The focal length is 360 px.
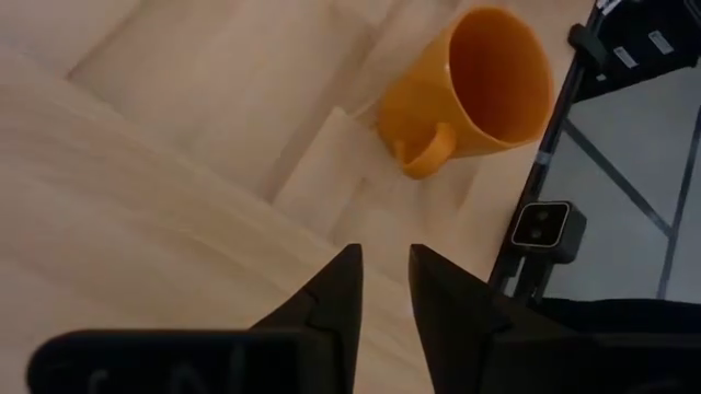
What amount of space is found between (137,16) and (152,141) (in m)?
0.101

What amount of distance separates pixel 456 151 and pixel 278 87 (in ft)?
0.439

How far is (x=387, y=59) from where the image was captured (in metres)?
0.300

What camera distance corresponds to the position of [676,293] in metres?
2.021

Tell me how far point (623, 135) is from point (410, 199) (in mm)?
2227

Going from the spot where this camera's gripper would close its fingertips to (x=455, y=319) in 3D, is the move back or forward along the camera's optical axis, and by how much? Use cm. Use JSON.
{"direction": "back", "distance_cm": 4.1}

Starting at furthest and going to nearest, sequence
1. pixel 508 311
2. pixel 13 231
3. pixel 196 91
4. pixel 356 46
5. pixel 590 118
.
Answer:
pixel 590 118 → pixel 356 46 → pixel 196 91 → pixel 13 231 → pixel 508 311

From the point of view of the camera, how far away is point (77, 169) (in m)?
0.165

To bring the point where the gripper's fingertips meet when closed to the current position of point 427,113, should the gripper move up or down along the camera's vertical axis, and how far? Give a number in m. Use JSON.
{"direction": "up", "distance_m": 0.074}

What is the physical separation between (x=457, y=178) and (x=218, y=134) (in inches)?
8.09

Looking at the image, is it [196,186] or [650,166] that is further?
[650,166]

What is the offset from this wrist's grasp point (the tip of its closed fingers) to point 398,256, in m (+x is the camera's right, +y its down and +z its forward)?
(0.026, 0.026, 0.180)

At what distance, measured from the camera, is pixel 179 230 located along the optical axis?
7.14 inches

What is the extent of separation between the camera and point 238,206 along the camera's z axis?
19.6 centimetres

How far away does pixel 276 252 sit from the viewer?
202mm

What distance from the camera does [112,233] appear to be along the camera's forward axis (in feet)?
0.553

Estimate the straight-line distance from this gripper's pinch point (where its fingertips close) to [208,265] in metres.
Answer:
0.116

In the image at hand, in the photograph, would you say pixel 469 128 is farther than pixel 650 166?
No

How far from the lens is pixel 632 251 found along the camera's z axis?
1877 millimetres

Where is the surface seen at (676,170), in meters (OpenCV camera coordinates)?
(1.971, -0.190, 2.141)

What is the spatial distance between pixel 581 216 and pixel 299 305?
308 millimetres

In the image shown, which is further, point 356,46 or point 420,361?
point 356,46

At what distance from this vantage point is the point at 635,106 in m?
2.025

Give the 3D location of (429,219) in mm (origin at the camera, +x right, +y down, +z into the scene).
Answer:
(66, 16, 306)

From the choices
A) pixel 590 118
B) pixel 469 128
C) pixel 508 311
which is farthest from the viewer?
pixel 590 118

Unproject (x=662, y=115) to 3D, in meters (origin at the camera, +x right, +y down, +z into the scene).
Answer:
(1.878, -0.522, 2.133)

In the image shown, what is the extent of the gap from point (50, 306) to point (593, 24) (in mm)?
561
